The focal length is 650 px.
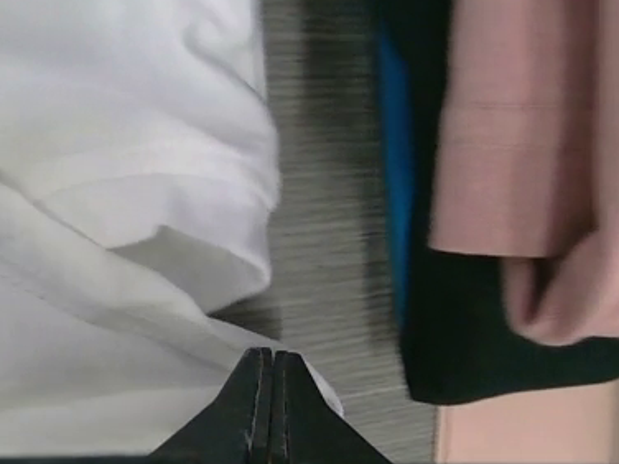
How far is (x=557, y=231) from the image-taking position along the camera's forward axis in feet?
0.38

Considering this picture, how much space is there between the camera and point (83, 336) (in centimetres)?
14.8

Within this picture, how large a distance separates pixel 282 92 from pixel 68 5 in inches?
1.96

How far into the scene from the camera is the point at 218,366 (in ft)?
0.54

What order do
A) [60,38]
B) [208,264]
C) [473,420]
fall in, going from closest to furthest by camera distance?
[60,38]
[208,264]
[473,420]

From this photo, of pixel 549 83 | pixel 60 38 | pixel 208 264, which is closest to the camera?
pixel 549 83

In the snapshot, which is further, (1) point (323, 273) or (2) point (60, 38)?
(1) point (323, 273)

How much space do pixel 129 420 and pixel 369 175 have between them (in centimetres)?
8.6

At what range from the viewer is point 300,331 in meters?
0.17

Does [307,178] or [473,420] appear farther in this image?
[473,420]

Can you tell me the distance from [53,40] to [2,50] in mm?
10

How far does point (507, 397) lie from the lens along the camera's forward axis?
204mm

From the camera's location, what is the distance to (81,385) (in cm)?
15.0

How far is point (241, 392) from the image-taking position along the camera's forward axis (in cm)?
11.1

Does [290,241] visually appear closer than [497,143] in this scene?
No

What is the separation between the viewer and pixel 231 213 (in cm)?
15.0

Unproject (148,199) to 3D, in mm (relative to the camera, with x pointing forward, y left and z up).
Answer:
(143, 36, 7)

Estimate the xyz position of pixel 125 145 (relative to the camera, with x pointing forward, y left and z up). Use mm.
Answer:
(139, 39, 18)

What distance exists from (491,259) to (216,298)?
0.215 ft

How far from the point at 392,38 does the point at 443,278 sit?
5.8cm

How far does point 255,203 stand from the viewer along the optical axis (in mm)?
151

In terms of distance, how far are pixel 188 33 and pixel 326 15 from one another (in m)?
0.03

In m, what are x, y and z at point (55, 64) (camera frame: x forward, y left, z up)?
(0.132, 0.052, 0.034)
